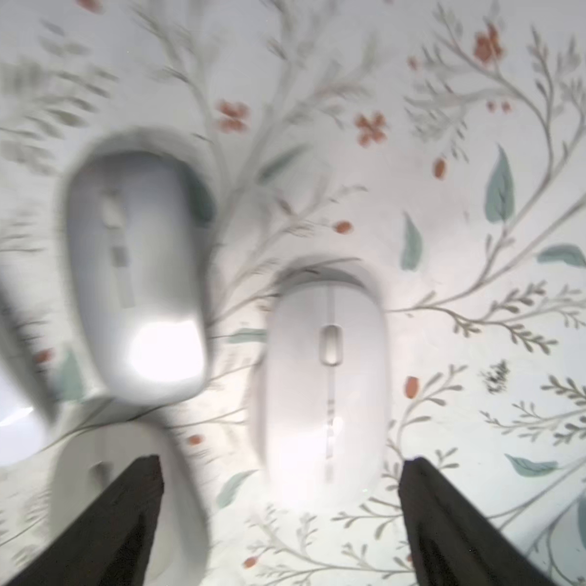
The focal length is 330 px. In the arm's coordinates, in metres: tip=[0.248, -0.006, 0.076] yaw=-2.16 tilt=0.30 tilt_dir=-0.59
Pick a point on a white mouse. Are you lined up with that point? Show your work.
White mouse: at (325, 401)
Spot straight below the gripper: (290, 392)
Offset right in the image ≈ 0.016 m
Offset up in the image ≈ -0.004 m
Image right, in the arm's axes = (cos(yaw), sin(yaw)) = (cos(-2.16), sin(-2.16)) = (-0.556, -0.831)
Image up, in the arm's axes = (-sin(yaw), cos(yaw)) = (0.831, -0.556)
Move = offset right × image right + offset up × image up = 0.016 × (-0.556, -0.831) + (-0.004) × (0.831, -0.556) = (-0.012, -0.011) m
Target = tip + move = (0.248, -0.006) + (-0.012, -0.011) = (0.236, -0.017) m
Distance to move = √((-0.012)² + (-0.011)²) = 0.016 m
Lined up (within 0.02 m)? 0.016 < 0.02, so yes
